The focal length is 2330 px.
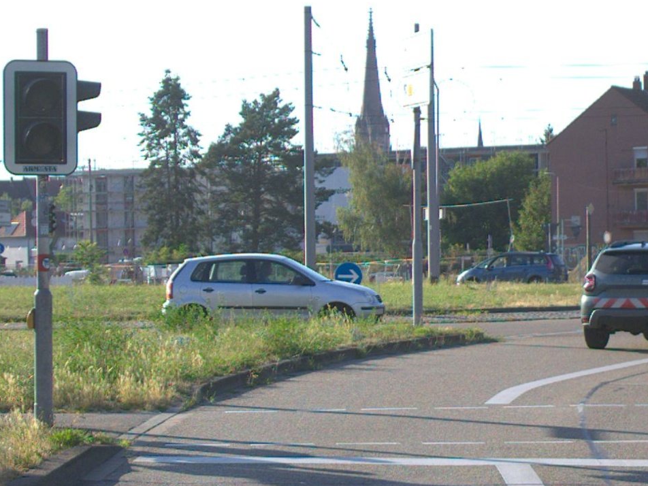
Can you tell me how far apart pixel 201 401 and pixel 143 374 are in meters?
1.95

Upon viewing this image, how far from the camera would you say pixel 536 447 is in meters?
18.3

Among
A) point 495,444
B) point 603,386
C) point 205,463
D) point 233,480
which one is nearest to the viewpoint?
point 233,480

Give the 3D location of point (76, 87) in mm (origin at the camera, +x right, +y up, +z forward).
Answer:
(-2162, 1348, 20464)

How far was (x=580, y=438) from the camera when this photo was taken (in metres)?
19.1

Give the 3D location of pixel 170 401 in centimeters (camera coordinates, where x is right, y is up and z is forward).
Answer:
(-151, -156, 2295)

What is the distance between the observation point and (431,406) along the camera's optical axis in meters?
22.9

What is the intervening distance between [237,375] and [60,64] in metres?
6.31

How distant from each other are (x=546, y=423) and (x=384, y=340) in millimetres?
12443

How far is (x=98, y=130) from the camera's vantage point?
20631mm

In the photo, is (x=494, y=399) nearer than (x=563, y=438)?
No

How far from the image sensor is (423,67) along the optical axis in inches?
1504

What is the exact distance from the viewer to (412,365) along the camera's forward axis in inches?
1185

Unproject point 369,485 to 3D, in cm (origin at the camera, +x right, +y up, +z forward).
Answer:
(30, -159, 1532)

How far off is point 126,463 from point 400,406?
6.57 m

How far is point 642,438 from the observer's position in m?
19.1

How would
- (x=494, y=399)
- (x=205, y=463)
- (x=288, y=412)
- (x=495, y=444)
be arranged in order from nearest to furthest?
(x=205, y=463)
(x=495, y=444)
(x=288, y=412)
(x=494, y=399)

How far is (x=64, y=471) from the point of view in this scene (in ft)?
48.0

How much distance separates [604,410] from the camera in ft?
73.7

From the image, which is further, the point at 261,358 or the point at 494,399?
the point at 261,358

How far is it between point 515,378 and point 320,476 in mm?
12148

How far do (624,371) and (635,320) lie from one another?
4.96 metres

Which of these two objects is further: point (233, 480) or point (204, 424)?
point (204, 424)
